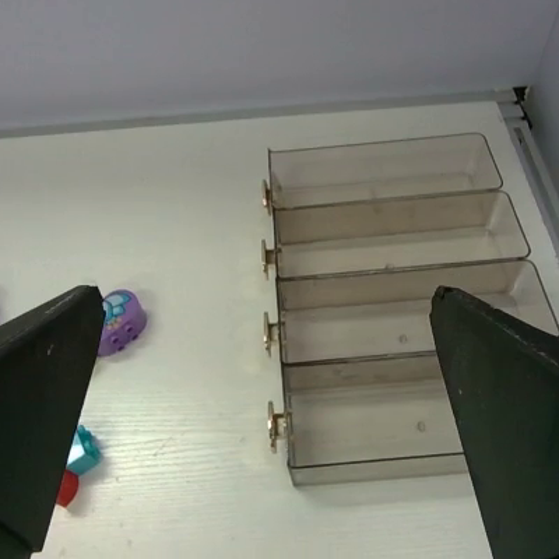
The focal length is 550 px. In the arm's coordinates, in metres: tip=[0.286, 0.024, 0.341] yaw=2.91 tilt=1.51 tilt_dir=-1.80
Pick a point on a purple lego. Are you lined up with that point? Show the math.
Purple lego: pixel (123, 313)
Going straight down, the gripper lands at: (308, 520)
Gap right in the image ≈ -0.163 m
Gap up in the image ≈ 0.169 m
Image right, in the arm's axes = (cos(yaw), sin(yaw)) = (cos(2.91), sin(2.91)) = (-0.973, 0.230)
Image up, in the arm's axes = (-sin(yaw), cos(yaw)) = (-0.230, -0.973)
Move = gap right * image right + gap up * image up = -0.163 * (-0.973, 0.230) + 0.169 * (-0.230, -0.973) = (0.120, -0.202) m
New position = tip + move = (0.286, 0.024) + (0.120, -0.202) = (0.406, -0.178) m
Length of the move = sqrt(0.120^2 + (-0.202)^2) = 0.235 m
Lined up (within 0.02 m)? 0.235 >= 0.02, so no
